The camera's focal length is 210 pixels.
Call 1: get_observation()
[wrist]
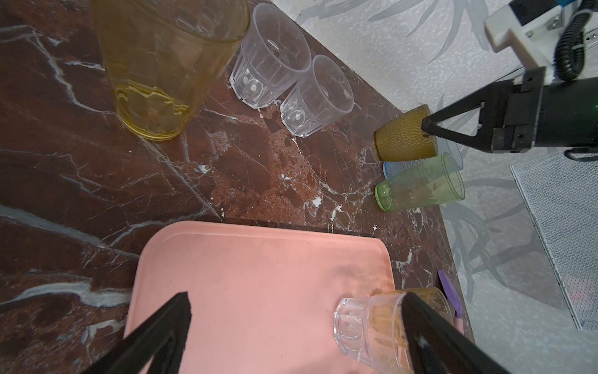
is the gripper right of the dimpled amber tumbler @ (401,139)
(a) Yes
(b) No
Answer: (b)
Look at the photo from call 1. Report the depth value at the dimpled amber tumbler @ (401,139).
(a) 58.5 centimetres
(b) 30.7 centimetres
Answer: (b)
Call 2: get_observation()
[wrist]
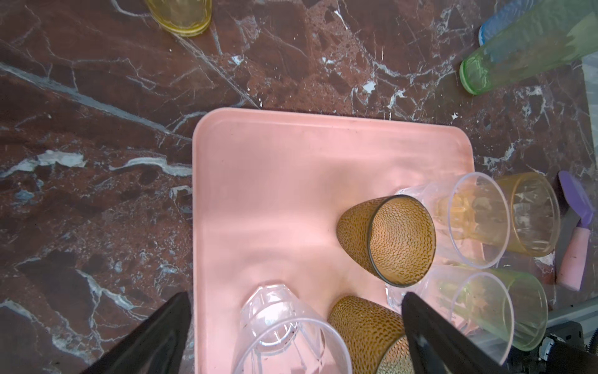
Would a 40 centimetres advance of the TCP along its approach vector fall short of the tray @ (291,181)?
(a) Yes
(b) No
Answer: (b)
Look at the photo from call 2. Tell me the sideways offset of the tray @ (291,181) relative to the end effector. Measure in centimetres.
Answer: 0.4 centimetres to the left.
